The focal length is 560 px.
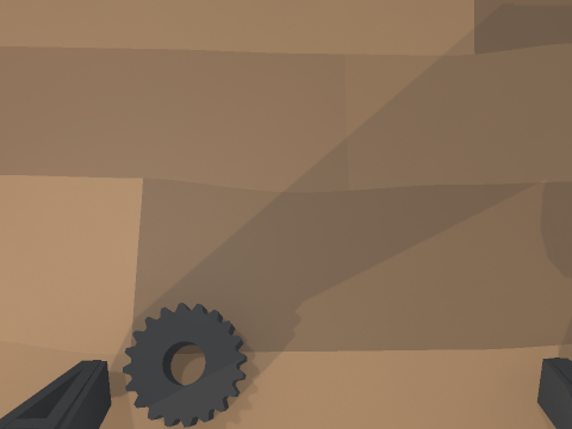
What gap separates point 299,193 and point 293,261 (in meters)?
0.017

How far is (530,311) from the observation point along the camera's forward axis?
131mm

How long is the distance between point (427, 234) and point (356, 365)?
0.118 feet

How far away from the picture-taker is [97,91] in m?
0.148

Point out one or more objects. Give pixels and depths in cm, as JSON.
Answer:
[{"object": "gear", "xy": [161, 354], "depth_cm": 11.9}]

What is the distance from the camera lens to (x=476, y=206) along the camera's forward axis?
13.9 cm

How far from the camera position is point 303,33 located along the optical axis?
0.154m

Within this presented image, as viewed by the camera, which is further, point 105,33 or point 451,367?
point 105,33

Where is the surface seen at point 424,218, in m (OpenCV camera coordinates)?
(0.034, 0.001, 0.138)

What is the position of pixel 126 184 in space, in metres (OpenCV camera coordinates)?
(-0.040, -0.008, 0.140)

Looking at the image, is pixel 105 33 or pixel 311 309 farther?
pixel 105 33

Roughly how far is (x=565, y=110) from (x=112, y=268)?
0.123m

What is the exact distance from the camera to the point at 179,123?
0.477 ft

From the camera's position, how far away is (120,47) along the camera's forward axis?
152 millimetres

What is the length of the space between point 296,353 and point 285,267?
0.020 meters

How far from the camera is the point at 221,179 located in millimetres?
141

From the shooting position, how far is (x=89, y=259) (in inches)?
5.30
